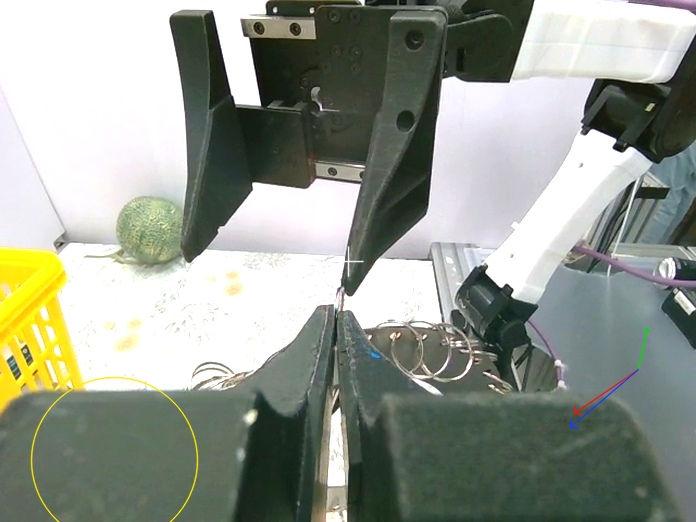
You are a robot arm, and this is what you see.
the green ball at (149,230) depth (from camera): 70.7 centimetres
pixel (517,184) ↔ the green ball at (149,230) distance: 63.6 centimetres
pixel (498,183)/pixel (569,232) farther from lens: Pixel (498,183)
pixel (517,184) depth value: 74.9 centimetres
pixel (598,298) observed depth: 71.8 centimetres
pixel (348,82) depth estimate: 21.2 centimetres
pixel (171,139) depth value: 73.4 centimetres
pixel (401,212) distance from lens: 22.5 centimetres
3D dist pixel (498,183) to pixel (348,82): 60.7 centimetres
